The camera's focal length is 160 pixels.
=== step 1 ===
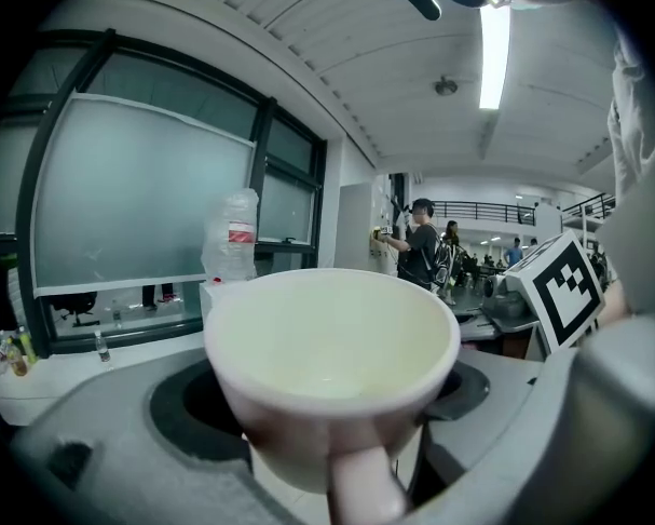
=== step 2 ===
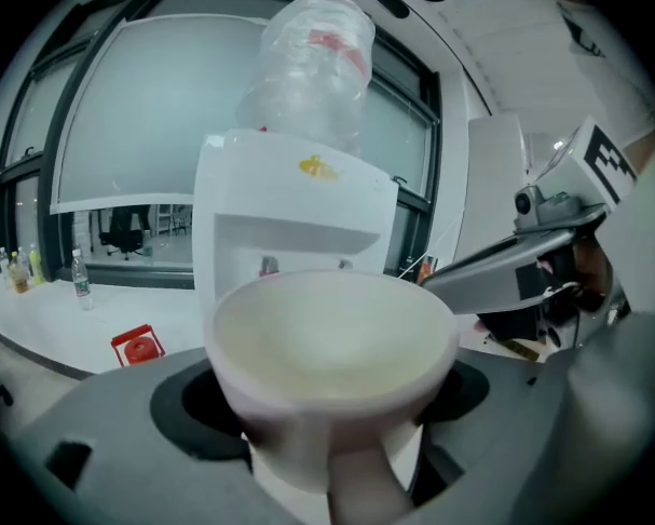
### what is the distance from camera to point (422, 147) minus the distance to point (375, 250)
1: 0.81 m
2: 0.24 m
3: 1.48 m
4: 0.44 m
1

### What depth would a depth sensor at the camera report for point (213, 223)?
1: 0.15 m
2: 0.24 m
1

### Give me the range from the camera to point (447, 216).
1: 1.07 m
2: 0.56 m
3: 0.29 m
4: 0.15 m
1

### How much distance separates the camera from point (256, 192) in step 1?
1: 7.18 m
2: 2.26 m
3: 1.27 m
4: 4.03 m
3

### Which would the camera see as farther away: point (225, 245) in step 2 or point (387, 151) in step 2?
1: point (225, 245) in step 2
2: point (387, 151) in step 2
2

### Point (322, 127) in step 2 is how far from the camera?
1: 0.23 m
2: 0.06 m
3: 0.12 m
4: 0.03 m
1

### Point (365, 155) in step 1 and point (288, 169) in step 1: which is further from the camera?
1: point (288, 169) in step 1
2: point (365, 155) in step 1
2

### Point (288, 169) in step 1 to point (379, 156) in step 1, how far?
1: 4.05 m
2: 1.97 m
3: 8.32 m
2

